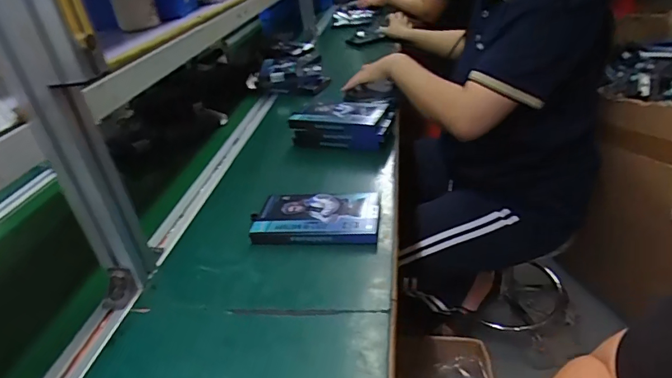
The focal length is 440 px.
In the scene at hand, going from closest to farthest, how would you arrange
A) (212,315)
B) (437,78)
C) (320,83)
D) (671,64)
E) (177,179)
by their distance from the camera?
(212,315) → (437,78) → (177,179) → (320,83) → (671,64)

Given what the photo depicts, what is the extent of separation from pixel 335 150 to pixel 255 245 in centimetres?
28.3

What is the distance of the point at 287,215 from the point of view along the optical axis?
23.17 inches

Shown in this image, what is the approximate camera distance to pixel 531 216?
2.959 feet

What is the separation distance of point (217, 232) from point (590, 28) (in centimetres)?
70.7

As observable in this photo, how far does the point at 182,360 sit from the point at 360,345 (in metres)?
0.17

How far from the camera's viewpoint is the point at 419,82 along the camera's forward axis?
86.0 cm

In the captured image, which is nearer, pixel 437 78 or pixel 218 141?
pixel 437 78

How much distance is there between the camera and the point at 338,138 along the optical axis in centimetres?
77.6

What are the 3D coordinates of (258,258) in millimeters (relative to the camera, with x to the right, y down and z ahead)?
(-98, 87, 549)

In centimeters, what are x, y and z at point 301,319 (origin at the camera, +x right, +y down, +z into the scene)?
(-3.6, 13.5, 45.5)

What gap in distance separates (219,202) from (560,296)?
103.3 cm

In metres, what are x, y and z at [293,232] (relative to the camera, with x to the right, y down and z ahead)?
(-0.054, 0.056, 0.562)

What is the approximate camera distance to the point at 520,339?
1151 millimetres

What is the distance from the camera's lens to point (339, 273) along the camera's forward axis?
0.52 meters

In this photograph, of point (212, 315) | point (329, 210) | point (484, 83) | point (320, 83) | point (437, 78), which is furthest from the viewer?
point (320, 83)

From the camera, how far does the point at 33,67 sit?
38.8 cm

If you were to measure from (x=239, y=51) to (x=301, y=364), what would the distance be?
1.17m

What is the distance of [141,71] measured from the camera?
1.14 m

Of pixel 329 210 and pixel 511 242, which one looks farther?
pixel 511 242

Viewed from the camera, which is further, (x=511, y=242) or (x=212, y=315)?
(x=511, y=242)

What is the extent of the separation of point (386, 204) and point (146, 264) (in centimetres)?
32.2

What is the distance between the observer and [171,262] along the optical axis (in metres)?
0.56
